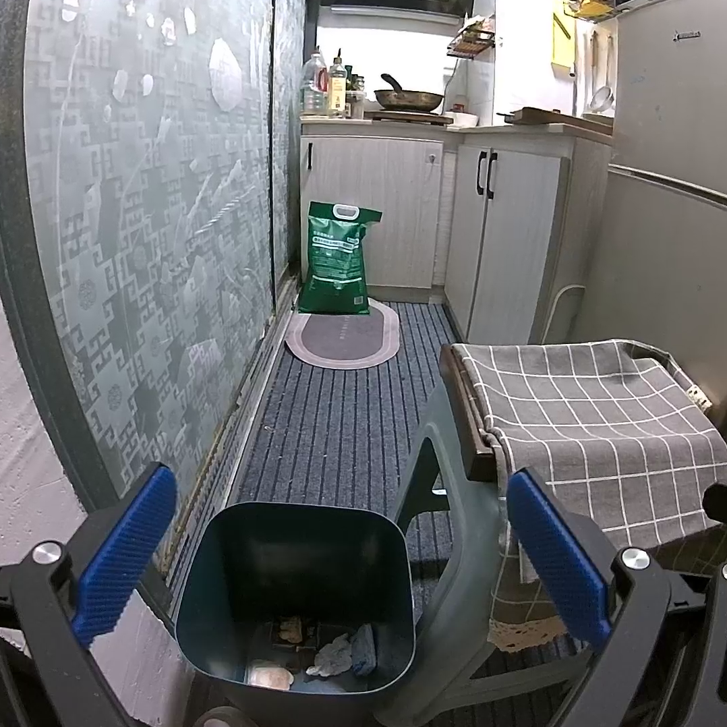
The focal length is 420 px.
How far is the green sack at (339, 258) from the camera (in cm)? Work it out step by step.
True size ≈ 42.0 cm
Edge pixels: (334, 313), (345, 205)
Apparent size = √((345 - 334)² + (313 - 205)²) = 109 px
Depth = focal length · true size / apparent size = 420 · 42.0 / 109 = 161.8 cm
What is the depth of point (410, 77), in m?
1.657
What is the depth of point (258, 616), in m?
0.532
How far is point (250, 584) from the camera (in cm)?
49.5
